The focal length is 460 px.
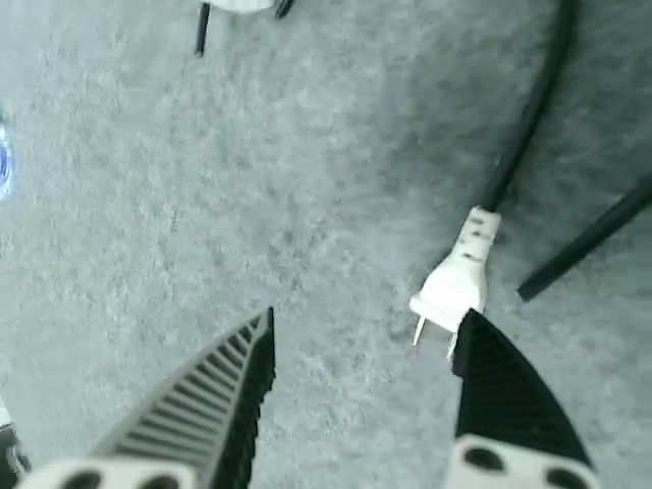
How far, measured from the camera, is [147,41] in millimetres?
229

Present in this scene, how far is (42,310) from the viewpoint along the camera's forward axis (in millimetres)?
342

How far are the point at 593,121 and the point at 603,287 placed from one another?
0.05 meters

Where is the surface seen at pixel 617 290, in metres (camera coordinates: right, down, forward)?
(0.085, 0.013, 0.133)

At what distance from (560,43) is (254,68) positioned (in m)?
0.12

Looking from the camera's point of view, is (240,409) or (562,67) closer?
(240,409)

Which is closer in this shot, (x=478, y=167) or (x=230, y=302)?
(x=478, y=167)

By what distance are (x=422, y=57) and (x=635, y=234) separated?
8.3 cm

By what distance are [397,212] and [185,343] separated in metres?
0.14

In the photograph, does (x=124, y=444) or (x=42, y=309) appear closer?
(x=124, y=444)

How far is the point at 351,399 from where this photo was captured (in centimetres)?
19.0

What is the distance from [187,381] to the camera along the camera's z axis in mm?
97

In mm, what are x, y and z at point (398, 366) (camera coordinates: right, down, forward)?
(29, 45, 176)

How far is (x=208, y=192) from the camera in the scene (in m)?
0.22

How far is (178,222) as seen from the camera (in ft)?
0.78

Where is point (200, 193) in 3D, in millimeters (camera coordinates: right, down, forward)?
(-60, -26, 224)

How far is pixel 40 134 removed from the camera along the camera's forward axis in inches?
11.75

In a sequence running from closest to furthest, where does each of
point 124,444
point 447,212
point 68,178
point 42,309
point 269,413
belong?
point 124,444, point 447,212, point 269,413, point 68,178, point 42,309

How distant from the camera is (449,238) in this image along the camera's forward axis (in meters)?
0.16

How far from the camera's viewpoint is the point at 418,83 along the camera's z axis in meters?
0.15

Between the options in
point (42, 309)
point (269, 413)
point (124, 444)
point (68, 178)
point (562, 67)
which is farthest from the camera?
point (42, 309)

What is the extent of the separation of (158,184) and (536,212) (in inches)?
7.22

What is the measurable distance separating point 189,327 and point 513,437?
0.19 metres
